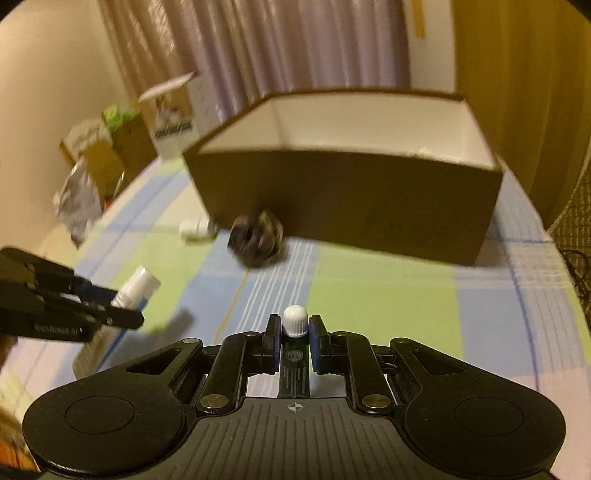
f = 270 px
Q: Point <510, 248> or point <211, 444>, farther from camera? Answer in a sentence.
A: That's point <510, 248>.
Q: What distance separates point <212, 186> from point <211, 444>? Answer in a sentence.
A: The distance is about 31.1 cm.
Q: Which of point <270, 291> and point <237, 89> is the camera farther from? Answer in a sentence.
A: Point <237, 89> is further.
